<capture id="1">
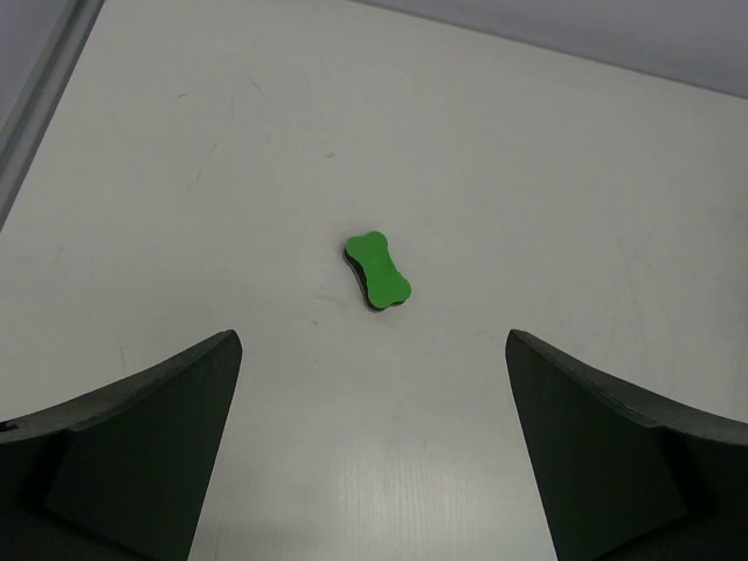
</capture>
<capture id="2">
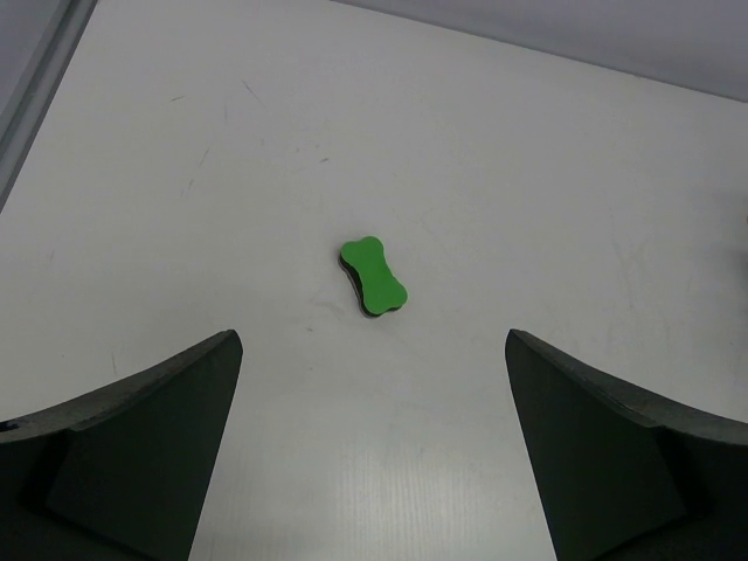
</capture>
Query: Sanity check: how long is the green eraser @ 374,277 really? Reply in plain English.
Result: 7.1 centimetres.
